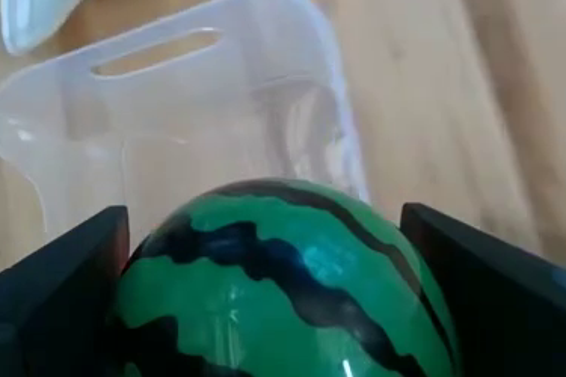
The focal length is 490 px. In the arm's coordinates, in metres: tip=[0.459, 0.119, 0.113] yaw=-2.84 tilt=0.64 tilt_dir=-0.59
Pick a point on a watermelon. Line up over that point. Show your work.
Watermelon: at (283, 285)
Where the gripper would land: (270, 228)
Error right in the picture ≈ 0.015 m
Error up in the picture ≈ -0.006 m
Picture right, in the arm's axes = (cos(yaw), sin(yaw)) = (cos(-2.84), sin(-2.84)) = (-0.955, -0.297)
Picture up, in the arm's axes = (-sin(yaw), cos(yaw)) = (0.297, -0.955)
Move = error right × picture right + error up × picture up = 0.015 × (-0.955, -0.297) + (-0.006) × (0.297, -0.955) = (-0.016, 0.001) m
Target = tip + move = (0.459, 0.119) + (-0.016, 0.001) = (0.443, 0.120) m
Length of the move = √((-0.016)² + 0.001²) = 0.016 m
Lined up before moving (within 0.02 m)? 0.016 < 0.02, so yes
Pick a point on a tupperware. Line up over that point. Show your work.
Tupperware: at (183, 110)
Where the gripper would land: (270, 228)
Error right in the picture ≈ -0.087 m
Error up in the picture ≈ 0.053 m
Picture right, in the arm's axes = (cos(yaw), sin(yaw)) = (cos(-2.84), sin(-2.84)) = (-0.955, -0.297)
Picture up, in the arm's axes = (-sin(yaw), cos(yaw)) = (0.297, -0.955)
Move = error right × picture right + error up × picture up = -0.087 × (-0.955, -0.297) + 0.053 × (0.297, -0.955) = (0.099, -0.025) m
Target = tip + move = (0.459, 0.119) + (0.099, -0.025) = (0.558, 0.094) m
Length of the move = √(0.099² + (-0.025)²) = 0.102 m
Lined up before moving (within 0.02 m)? 0.102 ≥ 0.02, so no
